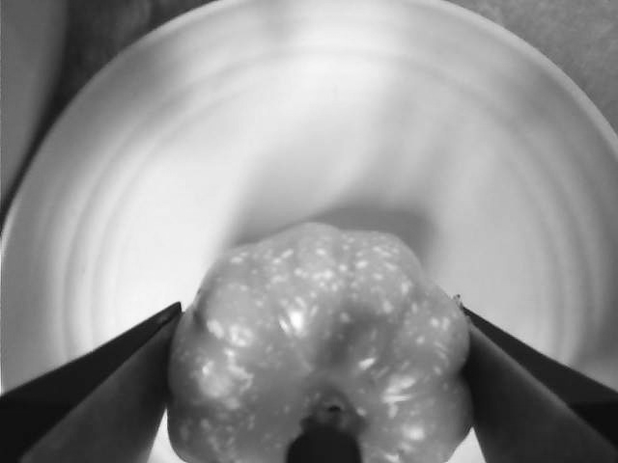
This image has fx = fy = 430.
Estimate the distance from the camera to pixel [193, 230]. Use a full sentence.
The camera sees pixel [193, 230] at a depth of 6.1 inches.
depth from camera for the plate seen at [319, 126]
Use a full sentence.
The distance from the camera to the plate seen at [319, 126] comes out to 6.1 inches.
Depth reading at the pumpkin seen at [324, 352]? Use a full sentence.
Relative to the camera, the pumpkin seen at [324, 352] sits at a depth of 3.8 inches.
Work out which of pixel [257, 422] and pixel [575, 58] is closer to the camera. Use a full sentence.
Depth-wise, of pixel [257, 422] and pixel [575, 58], the nearer is pixel [257, 422].
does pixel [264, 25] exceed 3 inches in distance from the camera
Yes
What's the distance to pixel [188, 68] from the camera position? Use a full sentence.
The distance between the lens and pixel [188, 68] is 5.5 inches.
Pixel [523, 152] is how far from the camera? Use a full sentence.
Pixel [523, 152] sits 5.8 inches from the camera.
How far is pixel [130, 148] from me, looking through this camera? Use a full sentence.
Pixel [130, 148] appears at a camera distance of 5.7 inches.
